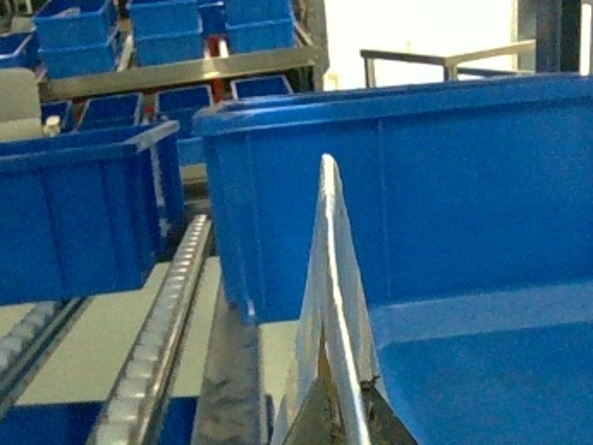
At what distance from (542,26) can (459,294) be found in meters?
0.614

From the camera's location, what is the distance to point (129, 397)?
0.519 metres

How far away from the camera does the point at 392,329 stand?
1.742ft

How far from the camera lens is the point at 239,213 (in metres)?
0.518

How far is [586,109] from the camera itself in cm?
52.1

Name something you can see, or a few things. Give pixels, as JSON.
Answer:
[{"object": "shallow blue tray", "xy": [592, 380]}]

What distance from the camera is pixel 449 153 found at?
0.519m

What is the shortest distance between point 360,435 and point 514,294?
0.481m

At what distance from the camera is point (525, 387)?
446 millimetres

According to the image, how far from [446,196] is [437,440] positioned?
19.7 cm

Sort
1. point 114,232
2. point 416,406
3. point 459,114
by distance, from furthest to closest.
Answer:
point 114,232 → point 459,114 → point 416,406

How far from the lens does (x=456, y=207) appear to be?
53.0 centimetres

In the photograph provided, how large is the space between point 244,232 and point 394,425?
1.451 feet

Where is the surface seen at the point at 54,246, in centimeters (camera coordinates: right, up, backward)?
(-26.8, -2.7, -75.7)

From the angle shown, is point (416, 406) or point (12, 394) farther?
point (12, 394)

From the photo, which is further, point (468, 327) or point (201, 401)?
point (468, 327)

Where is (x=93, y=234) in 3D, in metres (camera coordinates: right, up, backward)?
(-0.224, -0.014, -0.759)

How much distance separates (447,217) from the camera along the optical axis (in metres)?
0.531
